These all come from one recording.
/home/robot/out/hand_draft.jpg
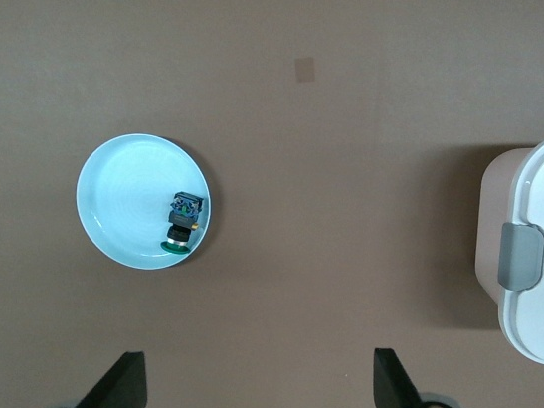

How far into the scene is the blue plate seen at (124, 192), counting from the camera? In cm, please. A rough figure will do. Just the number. 54
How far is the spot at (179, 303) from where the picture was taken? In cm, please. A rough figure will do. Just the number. 56
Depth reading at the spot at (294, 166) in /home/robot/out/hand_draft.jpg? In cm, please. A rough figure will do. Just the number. 51
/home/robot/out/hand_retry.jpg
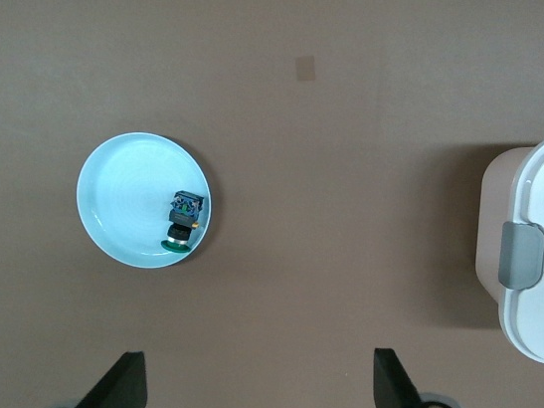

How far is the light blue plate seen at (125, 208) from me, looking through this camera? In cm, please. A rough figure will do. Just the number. 54
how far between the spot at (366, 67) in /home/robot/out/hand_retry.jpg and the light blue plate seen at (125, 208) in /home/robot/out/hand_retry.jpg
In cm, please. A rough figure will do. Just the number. 37
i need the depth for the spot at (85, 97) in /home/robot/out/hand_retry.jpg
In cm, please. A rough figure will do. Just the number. 52
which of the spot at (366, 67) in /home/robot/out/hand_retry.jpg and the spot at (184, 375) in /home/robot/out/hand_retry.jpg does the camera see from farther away spot at (184, 375) in /home/robot/out/hand_retry.jpg
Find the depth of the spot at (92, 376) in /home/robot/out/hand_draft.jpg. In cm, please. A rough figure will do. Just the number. 60
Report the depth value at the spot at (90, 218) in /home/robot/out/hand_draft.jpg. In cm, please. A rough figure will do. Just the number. 55
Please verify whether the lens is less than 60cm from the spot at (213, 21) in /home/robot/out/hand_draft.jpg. yes
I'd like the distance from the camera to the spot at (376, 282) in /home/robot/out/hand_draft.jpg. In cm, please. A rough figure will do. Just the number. 52
